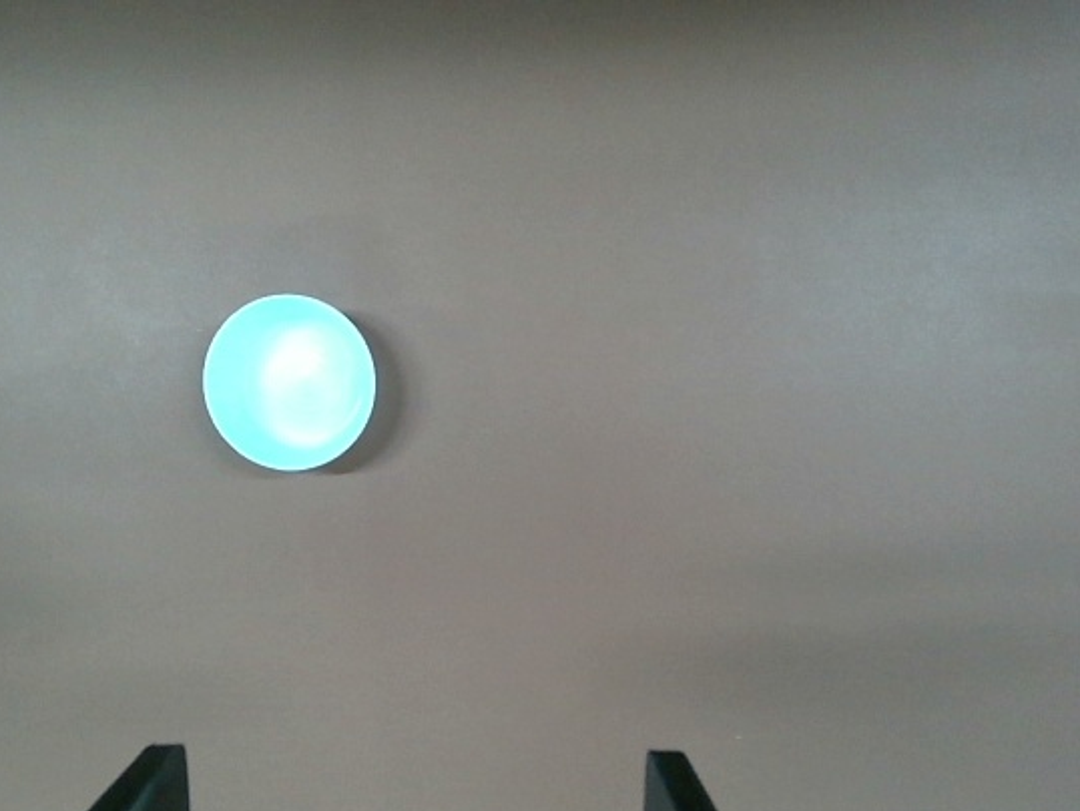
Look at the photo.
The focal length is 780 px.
> How far away does the blue bowl at column 290, row 382 sit from the point where this was shot, in m?
Roughly 0.564 m
> Determine whether the blue bowl at column 290, row 382 is narrower than 0.24 m. Answer yes or no.
Yes
